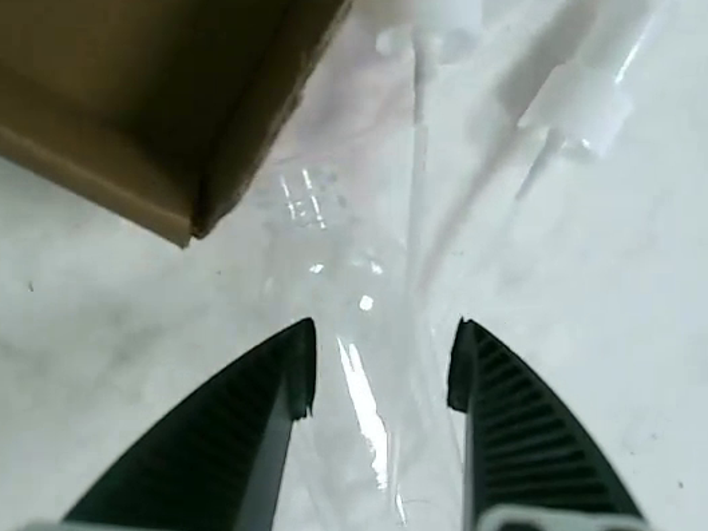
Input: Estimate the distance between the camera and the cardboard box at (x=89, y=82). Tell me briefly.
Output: Maybe 15.1 centimetres.
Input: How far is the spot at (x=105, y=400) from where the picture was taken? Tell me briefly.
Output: Somewhere near 17.0 centimetres.
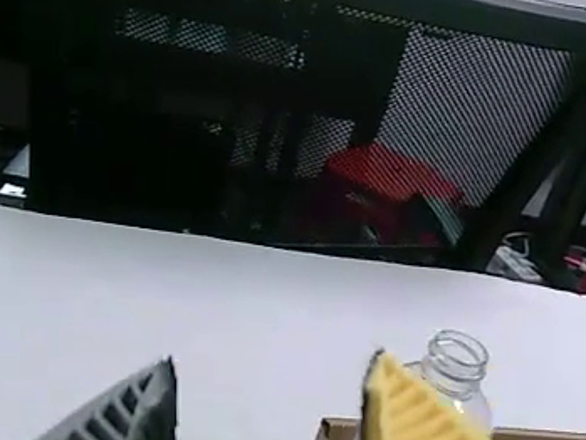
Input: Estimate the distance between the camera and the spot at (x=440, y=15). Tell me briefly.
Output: Maybe 51.9 centimetres.
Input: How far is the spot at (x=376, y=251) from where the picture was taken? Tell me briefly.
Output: Somewhere near 72.2 centimetres.
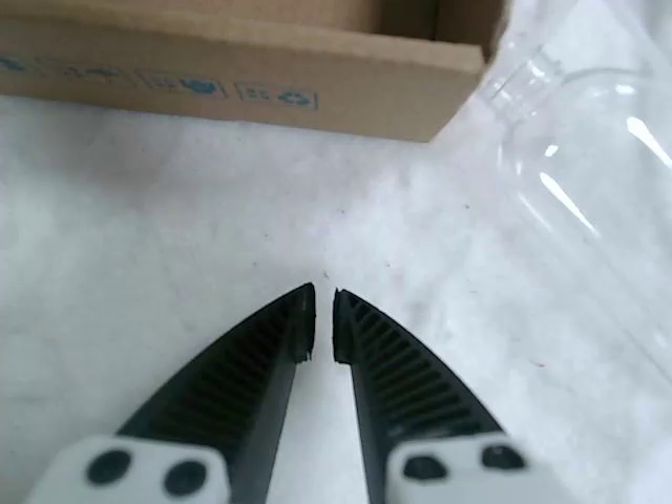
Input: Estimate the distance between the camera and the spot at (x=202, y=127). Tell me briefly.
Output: Maybe 16.1 centimetres.
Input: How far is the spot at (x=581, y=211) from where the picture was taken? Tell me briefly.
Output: Somewhere near 16.2 centimetres.
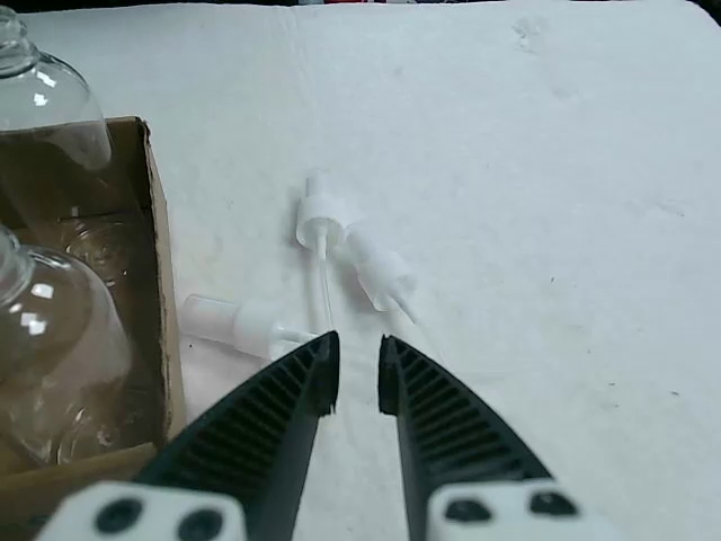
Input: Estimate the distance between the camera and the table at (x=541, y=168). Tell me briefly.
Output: Maybe 31.5 centimetres.
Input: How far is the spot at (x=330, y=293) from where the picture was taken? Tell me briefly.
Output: Somewhere near 24.6 centimetres.
